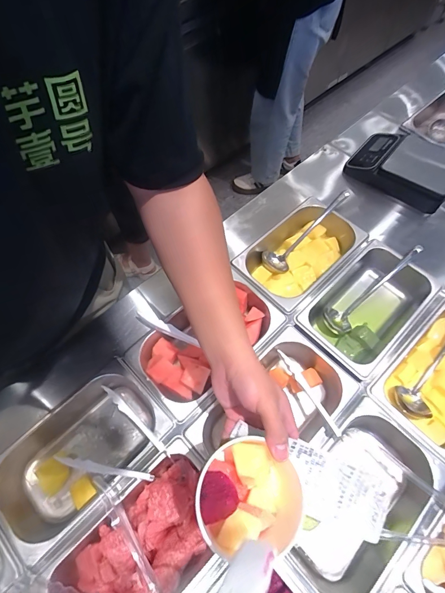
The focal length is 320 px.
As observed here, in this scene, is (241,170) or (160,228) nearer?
(160,228)

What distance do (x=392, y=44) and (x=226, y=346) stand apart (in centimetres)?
198.8

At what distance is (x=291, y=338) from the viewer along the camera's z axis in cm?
55.7

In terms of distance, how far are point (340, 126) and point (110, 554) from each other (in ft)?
6.331

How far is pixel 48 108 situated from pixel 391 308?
0.642 m

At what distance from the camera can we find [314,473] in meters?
0.380

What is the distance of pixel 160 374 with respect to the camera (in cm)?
53.0

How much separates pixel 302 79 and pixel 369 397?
1.032 metres

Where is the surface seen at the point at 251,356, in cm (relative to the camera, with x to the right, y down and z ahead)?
(3.4, 7.1, 37.9)

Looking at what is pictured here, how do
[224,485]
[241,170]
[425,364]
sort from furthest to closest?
[241,170] > [425,364] > [224,485]

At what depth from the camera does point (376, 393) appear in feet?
1.661

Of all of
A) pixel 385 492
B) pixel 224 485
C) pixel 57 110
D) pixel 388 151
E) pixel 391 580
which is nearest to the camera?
pixel 57 110

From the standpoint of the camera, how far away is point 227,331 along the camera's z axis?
379mm

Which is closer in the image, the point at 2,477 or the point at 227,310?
the point at 227,310

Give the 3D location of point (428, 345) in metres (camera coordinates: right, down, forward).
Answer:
(0.346, 0.082, 0.539)

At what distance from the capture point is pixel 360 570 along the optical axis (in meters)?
0.442

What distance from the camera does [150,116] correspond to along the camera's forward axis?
0.276 m

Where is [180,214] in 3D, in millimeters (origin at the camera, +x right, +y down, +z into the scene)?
(-48, -95, 369)

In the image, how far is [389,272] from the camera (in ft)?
2.044

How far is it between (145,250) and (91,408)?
853 millimetres

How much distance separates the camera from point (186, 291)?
0.393 metres

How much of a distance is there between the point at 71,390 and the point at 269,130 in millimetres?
1174

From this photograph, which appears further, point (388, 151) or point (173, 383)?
point (388, 151)
